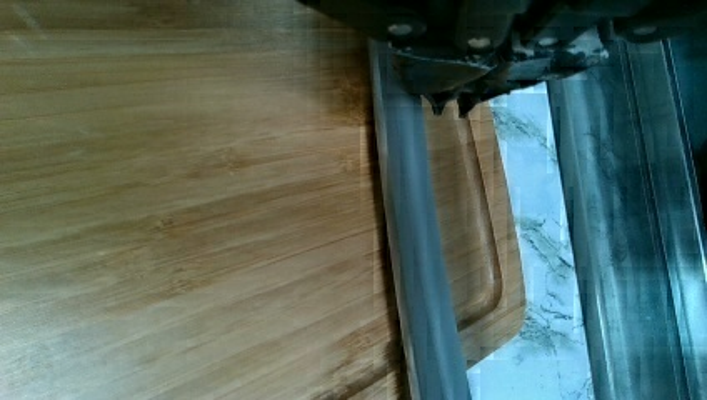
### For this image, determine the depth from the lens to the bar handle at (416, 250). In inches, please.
6.7 inches.

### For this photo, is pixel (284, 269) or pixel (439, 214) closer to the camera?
Pixel (284, 269).

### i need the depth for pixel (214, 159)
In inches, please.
5.9 inches.

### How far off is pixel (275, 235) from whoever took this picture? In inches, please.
6.2 inches.

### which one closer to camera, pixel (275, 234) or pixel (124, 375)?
Pixel (124, 375).

